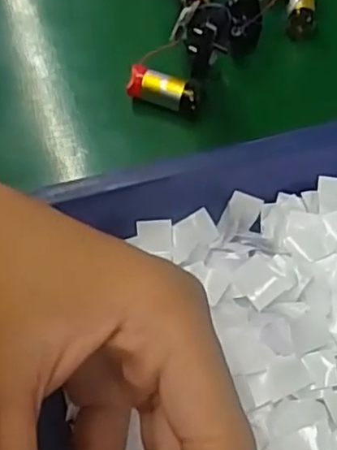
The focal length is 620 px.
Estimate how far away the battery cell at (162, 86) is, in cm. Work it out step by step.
Opposite edges: (128, 79), (198, 99)
Physical size ≈ 3.6 cm
Size in the image = √((198 − 128)² + (99 − 79)²) = 73 px
Depth = focal length × physical size / size in the image = 620 × 3.6 / 73 = 30.6 cm
